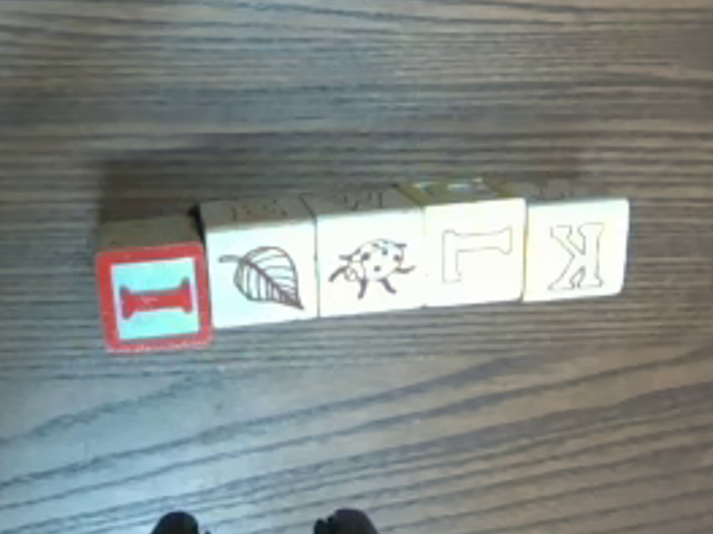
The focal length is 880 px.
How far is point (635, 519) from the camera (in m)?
0.32
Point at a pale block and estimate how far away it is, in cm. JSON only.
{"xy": [364, 218], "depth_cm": 24.3}
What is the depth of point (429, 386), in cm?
29.3
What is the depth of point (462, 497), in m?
0.31
